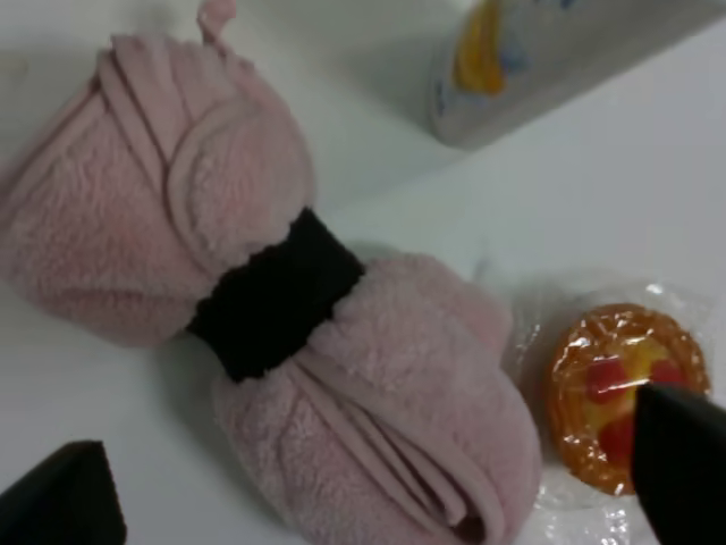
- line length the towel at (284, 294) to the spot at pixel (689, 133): 213 millimetres
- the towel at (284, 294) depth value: 181 millimetres
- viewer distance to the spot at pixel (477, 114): 243 millimetres
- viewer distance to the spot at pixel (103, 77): 161 millimetres
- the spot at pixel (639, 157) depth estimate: 295 millimetres
